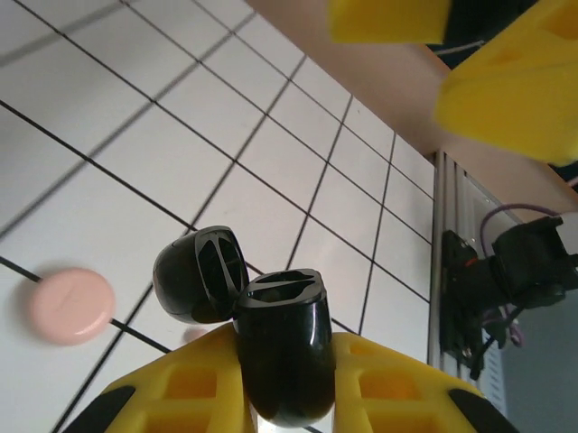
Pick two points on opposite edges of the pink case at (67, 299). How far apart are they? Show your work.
True span: about 4.8 cm
Opposite edges: (60, 270), (79, 343)
Span in pixels = sqrt((79 - 60)^2 + (343 - 270)^2) = 75 px
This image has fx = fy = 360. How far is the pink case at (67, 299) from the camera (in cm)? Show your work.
Distance from the camera = focal length * true span / span in pixels = 360 * 4.8 / 75 = 23.0 cm
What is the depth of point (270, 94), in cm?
47.0
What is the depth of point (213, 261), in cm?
8.8
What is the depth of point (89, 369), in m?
0.228
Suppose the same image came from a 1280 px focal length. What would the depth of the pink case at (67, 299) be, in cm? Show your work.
Distance from the camera = focal length * true span / span in pixels = 1280 * 4.8 / 75 = 81.9 cm
